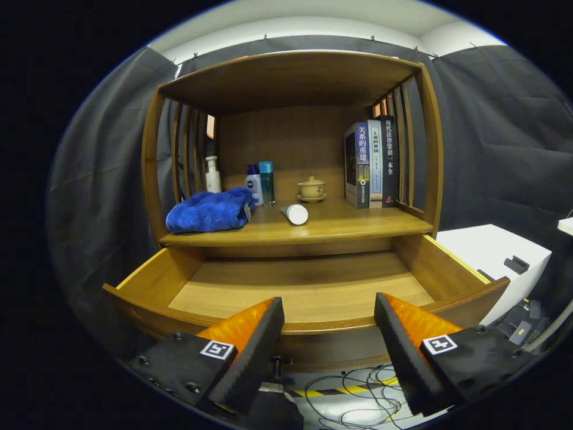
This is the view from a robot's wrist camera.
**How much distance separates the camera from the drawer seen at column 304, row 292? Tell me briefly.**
Maybe 36.8 cm.

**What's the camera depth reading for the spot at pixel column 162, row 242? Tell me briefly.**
Estimated at 35.5 cm.

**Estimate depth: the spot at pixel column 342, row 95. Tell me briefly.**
46.3 cm, roughly.

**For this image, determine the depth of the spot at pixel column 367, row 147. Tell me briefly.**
Roughly 41.3 cm.

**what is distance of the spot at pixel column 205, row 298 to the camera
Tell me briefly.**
Looks like 36.2 cm.

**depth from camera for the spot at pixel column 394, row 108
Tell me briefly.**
Depth: 39.9 cm.

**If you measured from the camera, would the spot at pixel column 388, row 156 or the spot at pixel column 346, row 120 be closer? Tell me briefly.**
Closer: the spot at pixel column 388, row 156

